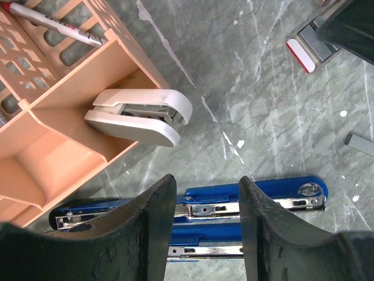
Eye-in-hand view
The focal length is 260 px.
- jaw tip to the white stapler at <137, 116> distance (metres): 0.10
